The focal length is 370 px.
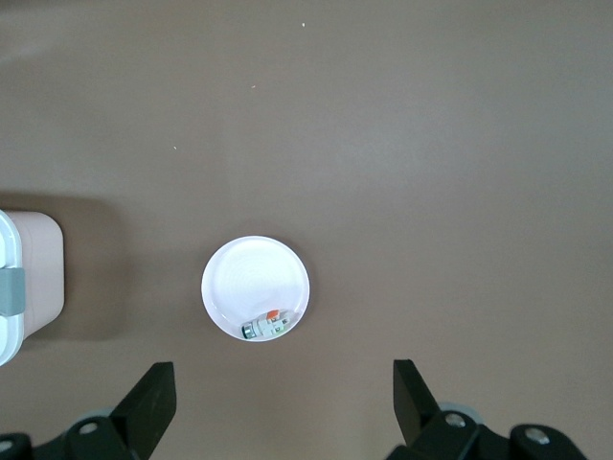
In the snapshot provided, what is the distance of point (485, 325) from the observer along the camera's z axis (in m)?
0.650

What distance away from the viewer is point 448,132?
2.025 ft

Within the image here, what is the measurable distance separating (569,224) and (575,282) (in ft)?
0.335

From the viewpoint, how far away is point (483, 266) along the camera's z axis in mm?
639

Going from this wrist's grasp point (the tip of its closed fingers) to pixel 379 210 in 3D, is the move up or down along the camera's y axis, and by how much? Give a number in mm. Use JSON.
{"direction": "up", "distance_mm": 96}

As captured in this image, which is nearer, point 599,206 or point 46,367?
point 599,206

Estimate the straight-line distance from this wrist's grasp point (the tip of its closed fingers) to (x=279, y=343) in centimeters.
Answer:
51.5

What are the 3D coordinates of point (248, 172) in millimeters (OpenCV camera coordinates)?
(-102, -99, 628)

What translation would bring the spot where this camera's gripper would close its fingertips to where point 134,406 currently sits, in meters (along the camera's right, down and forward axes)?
(-0.043, -0.005, -0.049)

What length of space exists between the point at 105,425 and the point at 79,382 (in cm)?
70.7

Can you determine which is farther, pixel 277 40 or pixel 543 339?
pixel 543 339

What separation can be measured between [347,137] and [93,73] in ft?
1.440

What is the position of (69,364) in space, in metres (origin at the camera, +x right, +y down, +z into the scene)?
(-0.435, 0.242, 0.667)

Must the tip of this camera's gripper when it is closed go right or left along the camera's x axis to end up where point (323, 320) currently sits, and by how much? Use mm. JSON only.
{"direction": "right", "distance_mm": 37}

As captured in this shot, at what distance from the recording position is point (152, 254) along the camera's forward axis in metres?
0.645

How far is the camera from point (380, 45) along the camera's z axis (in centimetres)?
60.5

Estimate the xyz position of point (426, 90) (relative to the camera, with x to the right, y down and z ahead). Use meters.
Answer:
(0.196, -0.233, 0.611)

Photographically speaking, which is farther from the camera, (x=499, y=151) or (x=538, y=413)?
(x=538, y=413)

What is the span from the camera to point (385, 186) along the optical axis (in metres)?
0.628

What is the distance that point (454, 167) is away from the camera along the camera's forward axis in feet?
2.044

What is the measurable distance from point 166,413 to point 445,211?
578 millimetres

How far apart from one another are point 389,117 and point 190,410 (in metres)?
0.628

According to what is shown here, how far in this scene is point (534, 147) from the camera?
0.618 m

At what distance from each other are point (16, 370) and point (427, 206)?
31.21 inches

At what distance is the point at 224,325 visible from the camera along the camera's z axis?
642mm
